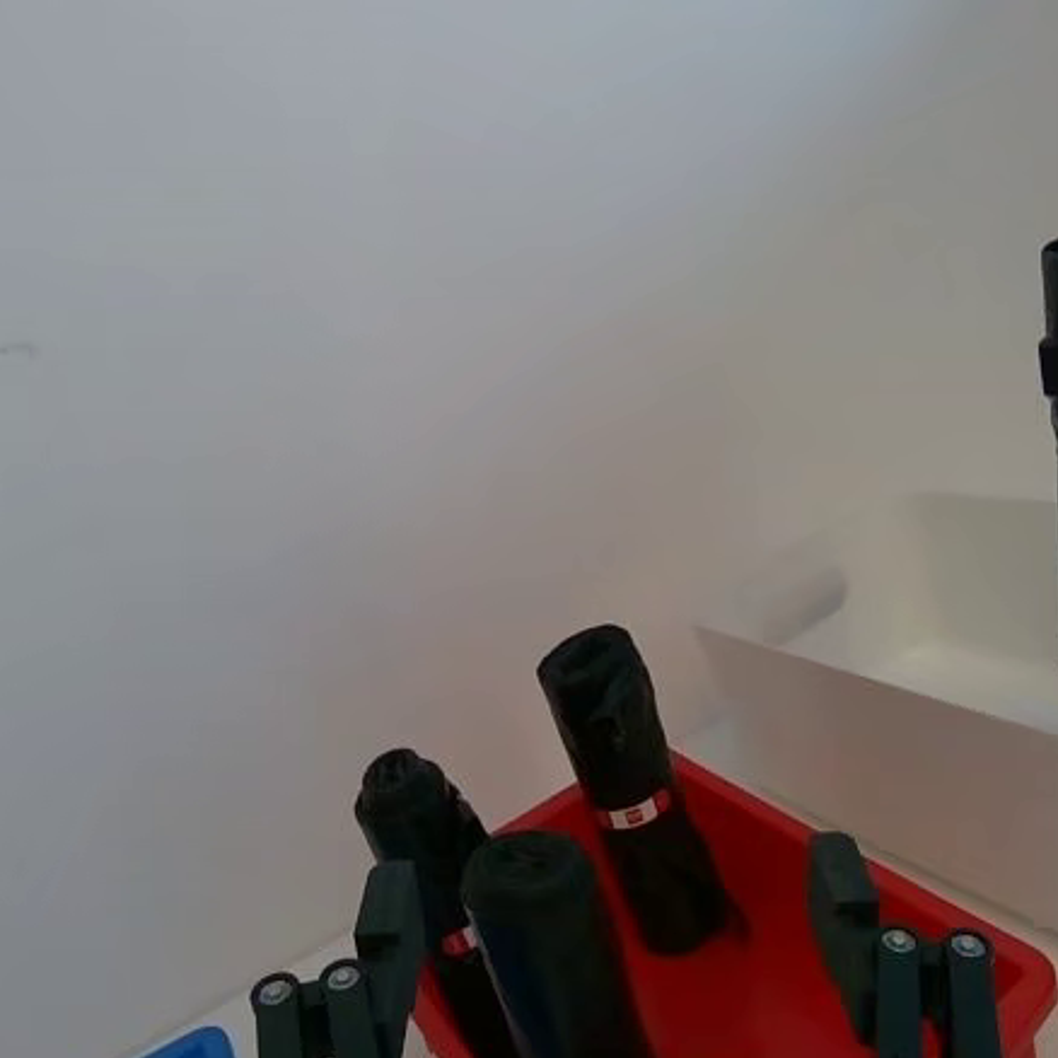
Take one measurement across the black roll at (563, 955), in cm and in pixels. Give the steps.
Real size: about 3.9 cm
Endpoints: (492, 978), (616, 939)
Apparent size = sqrt((616 - 492)^2 + (978 - 939)^2) = 130 px
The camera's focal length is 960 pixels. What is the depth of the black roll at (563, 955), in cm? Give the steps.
Distance from the camera = focal length * real size / apparent size = 960 * 3.9 / 130 = 28.8 cm
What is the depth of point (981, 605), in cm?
58.9
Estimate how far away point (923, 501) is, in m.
0.597
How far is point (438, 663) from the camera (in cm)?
54.0
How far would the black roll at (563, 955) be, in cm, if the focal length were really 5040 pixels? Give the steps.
Distance from the camera = focal length * real size / apparent size = 5040 * 3.9 / 130 = 151.2 cm
